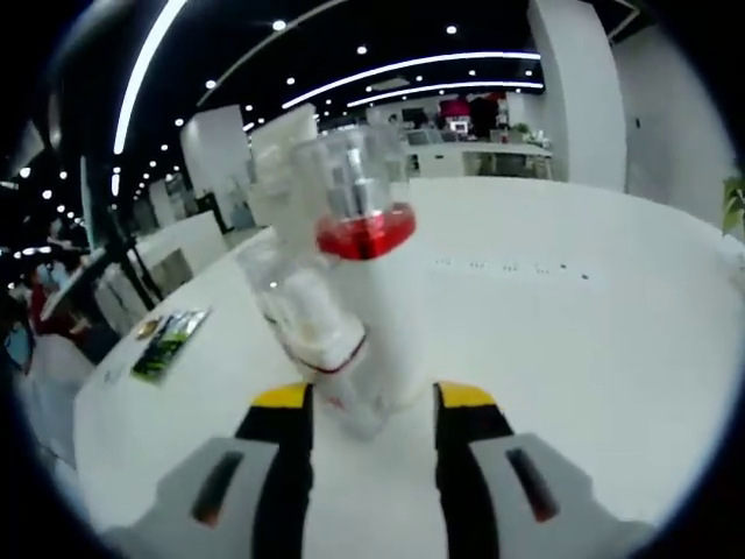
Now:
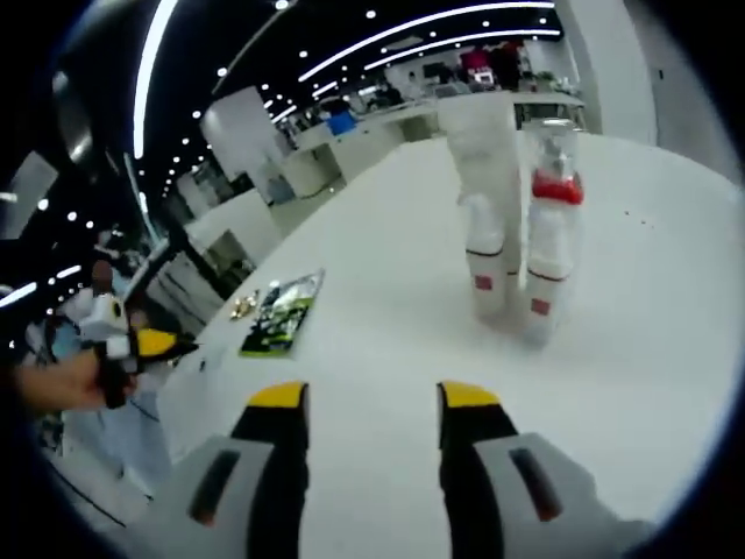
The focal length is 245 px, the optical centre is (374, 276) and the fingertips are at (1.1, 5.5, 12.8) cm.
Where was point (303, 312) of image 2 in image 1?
[177, 346]
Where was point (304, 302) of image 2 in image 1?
[180, 336]
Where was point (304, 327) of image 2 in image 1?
[175, 359]
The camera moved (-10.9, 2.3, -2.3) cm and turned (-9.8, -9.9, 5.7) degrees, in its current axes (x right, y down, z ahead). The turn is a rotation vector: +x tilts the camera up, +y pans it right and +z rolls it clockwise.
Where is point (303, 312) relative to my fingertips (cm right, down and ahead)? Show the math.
Match in image 1: (177, 346)
Lens distortion: too large to triangulate
Depth by eye ≈ 31.8 cm
Right of the camera ≈ -9.6 cm
Down from the camera ≈ 4.8 cm
From the fingertips = (right, down, depth) − fingertips = (-9.6, 4.8, 31.8) − (1.1, 5.5, 12.8) = (-10.7, -0.7, 19.0) cm
Is that point where the fingertips would close? no
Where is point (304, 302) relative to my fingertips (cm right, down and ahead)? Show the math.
Match in image 1: (180, 336)
Lens distortion: too large to triangulate
Depth by eye ≈ 33.5 cm
Right of the camera ≈ -9.9 cm
Down from the camera ≈ 3.6 cm
From the fingertips = (right, down, depth) − fingertips = (-9.9, 3.6, 33.5) − (1.1, 5.5, 12.8) = (-11.0, -1.9, 20.7) cm
Is that point where the fingertips would close? no
